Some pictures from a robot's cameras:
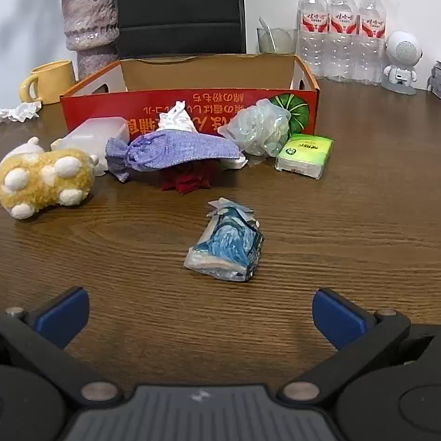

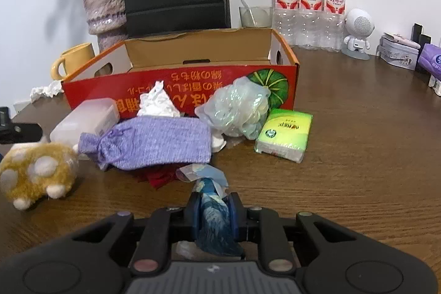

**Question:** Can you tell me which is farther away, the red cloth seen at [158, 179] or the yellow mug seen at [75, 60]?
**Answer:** The yellow mug

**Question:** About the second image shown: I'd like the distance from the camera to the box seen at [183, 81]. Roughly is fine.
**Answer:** 27 centimetres

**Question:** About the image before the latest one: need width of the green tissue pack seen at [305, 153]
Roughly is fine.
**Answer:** 5 centimetres

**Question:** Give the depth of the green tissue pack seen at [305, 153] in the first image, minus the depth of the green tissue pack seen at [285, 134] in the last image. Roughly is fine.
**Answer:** 13 centimetres

